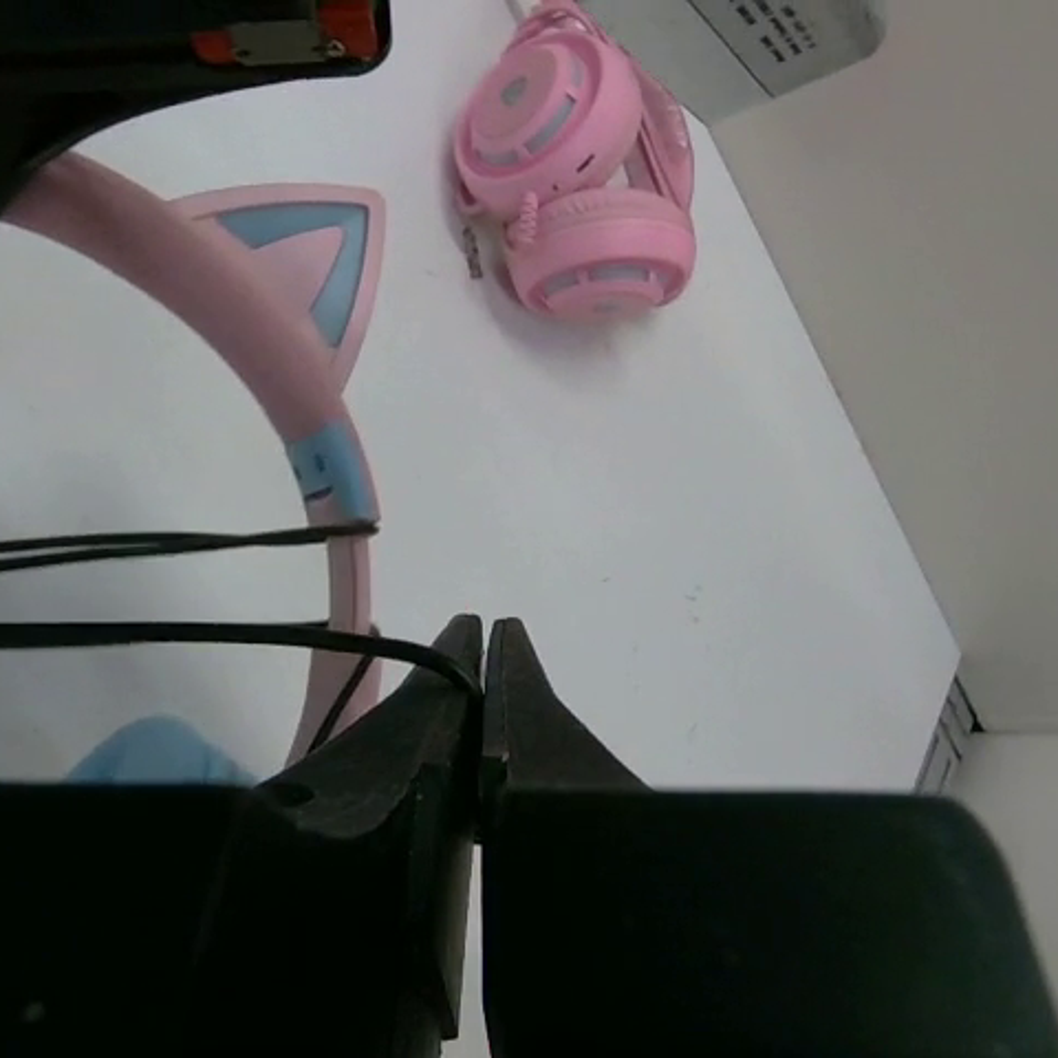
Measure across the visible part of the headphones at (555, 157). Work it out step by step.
True size ≈ 15.5 cm
Endpoints: (481, 83), (684, 286)
Apparent size = sqrt((684 - 481)^2 + (286 - 83)^2) = 287 px
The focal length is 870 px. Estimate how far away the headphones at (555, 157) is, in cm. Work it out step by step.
Depth = focal length * true size / apparent size = 870 * 15.5 / 287 = 47.0 cm
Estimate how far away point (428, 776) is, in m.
0.080
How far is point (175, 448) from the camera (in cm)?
36.2
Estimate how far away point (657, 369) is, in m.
0.593
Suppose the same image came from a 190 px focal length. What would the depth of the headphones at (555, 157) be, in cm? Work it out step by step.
Depth = focal length * true size / apparent size = 190 * 15.5 / 287 = 10.3 cm
